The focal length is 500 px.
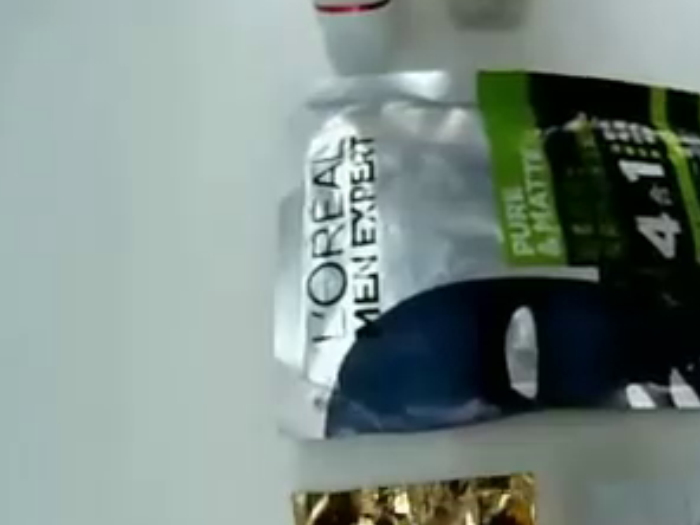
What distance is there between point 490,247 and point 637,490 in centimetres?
7.9

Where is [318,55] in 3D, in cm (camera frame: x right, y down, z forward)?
(-1.3, -7.8, 17.6)

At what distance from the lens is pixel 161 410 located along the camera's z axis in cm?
13.2

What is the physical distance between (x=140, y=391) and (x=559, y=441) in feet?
0.391

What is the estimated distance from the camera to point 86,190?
0.167 metres

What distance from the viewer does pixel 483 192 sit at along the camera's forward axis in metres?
0.142

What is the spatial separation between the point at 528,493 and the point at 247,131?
0.462 feet

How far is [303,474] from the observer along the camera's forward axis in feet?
0.397

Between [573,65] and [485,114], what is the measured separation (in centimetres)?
4.9

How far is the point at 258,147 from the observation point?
0.162 metres

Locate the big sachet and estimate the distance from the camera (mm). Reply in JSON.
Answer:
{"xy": [538, 249], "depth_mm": 133}

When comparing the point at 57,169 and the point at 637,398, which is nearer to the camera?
the point at 637,398

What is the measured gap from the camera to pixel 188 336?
139 millimetres

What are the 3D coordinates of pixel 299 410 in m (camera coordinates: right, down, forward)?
(-0.014, 0.038, 0.126)

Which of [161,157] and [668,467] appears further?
[161,157]

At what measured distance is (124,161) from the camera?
0.169 m

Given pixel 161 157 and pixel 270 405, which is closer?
pixel 270 405

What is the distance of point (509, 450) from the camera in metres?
0.117

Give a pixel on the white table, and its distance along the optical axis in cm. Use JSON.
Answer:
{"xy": [29, 320], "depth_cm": 15.0}
